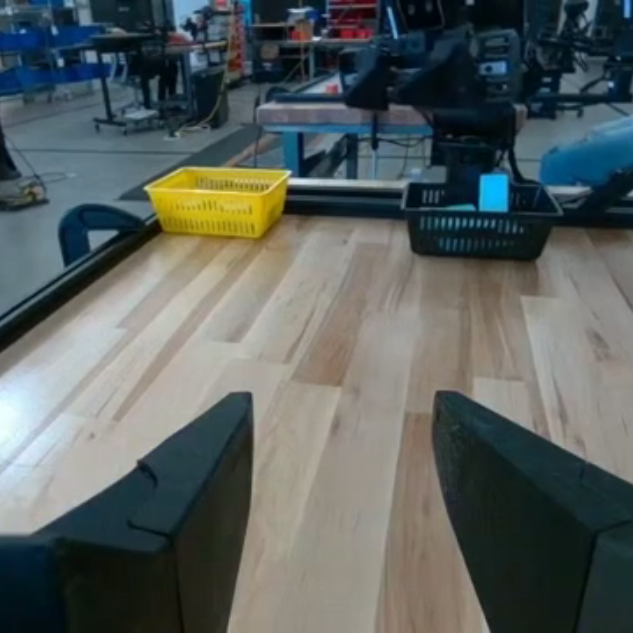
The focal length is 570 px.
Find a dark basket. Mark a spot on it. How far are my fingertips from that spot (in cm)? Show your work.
Where the fingertips would meet: pixel (352, 421), depth: about 11.0 cm
Dark basket: pixel (449, 234), depth: about 57.8 cm
Ahead = object depth - fingertip depth = 57.8 - 11.0 = 46.8 cm
Right of the fingertips: about 14.2 cm
Down from the fingertips: about -10.8 cm
Total distance = sqrt(ahead^2 + right^2 + down^2) = sqrt(46.8^2 + 14.2^2 + (-10.8)^2) = 50.1 cm
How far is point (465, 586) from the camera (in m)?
0.252
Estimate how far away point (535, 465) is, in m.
0.074
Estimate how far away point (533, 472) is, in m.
0.072
